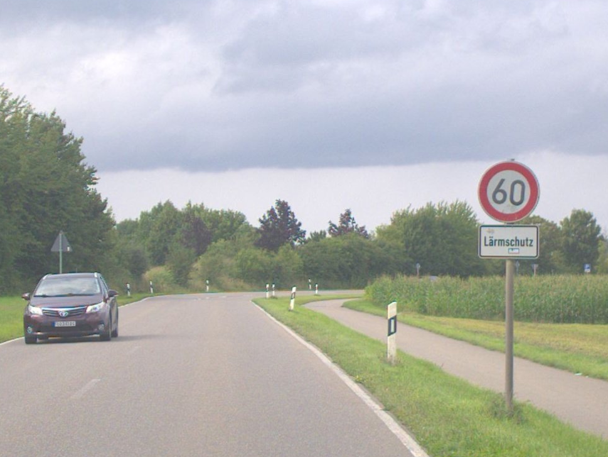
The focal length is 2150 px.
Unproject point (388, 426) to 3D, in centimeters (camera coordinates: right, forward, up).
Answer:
(77, 1949, -178)

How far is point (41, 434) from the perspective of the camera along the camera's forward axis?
18520mm

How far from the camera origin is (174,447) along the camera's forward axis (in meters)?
17.1

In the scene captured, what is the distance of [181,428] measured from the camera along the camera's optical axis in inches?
750

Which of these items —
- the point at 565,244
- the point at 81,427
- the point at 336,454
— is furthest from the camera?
the point at 565,244

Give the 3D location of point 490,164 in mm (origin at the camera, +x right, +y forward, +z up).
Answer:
(1800, 20825, 611)

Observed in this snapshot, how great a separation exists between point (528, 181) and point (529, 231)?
49 centimetres

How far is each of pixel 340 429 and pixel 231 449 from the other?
2.28 m

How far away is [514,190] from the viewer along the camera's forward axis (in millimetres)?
20975

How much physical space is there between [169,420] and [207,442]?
244 centimetres

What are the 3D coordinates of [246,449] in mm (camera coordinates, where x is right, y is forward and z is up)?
(-455, 16952, -1733)

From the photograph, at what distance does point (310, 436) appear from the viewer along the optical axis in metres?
18.3

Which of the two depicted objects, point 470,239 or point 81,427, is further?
point 470,239

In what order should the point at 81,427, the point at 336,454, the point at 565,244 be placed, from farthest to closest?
the point at 565,244, the point at 81,427, the point at 336,454

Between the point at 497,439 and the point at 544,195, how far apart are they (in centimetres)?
432

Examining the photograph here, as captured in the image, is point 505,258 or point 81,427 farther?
point 505,258

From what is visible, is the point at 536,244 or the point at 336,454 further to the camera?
the point at 536,244

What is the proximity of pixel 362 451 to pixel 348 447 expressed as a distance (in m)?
0.41

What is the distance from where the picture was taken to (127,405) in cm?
2228

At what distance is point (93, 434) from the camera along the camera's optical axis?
725 inches

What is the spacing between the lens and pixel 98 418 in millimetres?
20196

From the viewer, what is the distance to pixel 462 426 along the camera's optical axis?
18.7 m

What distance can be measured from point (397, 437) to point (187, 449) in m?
2.14
